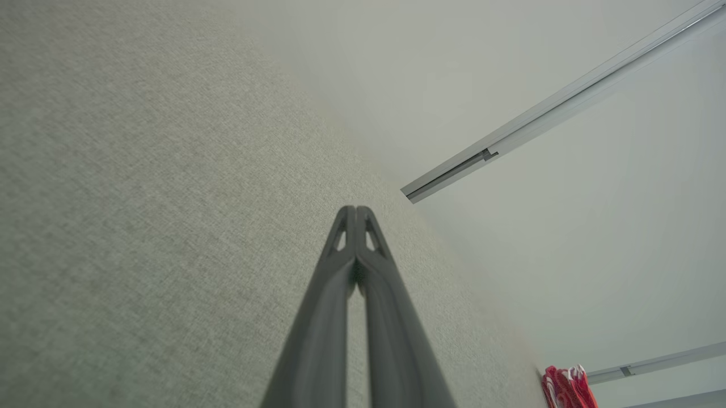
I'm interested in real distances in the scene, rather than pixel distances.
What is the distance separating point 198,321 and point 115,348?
34mm

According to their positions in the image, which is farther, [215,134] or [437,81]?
[437,81]

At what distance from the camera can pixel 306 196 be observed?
0.246m

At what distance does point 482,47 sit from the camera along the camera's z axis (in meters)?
0.584

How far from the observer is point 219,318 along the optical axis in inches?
5.67

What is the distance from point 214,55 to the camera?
26.1 cm

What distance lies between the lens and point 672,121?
0.584m

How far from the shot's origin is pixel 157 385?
113mm

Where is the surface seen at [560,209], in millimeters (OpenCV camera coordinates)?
(525, 41, 738)

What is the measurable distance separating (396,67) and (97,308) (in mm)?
646

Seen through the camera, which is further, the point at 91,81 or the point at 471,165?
the point at 471,165

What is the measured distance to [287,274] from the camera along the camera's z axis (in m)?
0.188

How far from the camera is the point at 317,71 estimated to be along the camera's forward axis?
664 millimetres

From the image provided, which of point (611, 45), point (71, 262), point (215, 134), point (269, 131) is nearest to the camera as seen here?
point (71, 262)

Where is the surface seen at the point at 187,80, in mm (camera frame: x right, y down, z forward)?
(-137, -88, 214)

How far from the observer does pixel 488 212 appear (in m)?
0.782

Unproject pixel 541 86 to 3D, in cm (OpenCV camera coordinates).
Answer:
(38.8, -23.4, 60.2)

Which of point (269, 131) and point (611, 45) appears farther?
point (611, 45)

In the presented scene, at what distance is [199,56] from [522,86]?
0.625 meters

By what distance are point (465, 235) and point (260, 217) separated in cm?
74.9

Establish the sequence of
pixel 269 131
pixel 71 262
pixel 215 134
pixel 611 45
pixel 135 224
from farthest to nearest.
pixel 611 45 → pixel 269 131 → pixel 215 134 → pixel 135 224 → pixel 71 262

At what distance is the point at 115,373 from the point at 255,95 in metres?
0.239

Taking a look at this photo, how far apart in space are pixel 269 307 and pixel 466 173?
668 millimetres
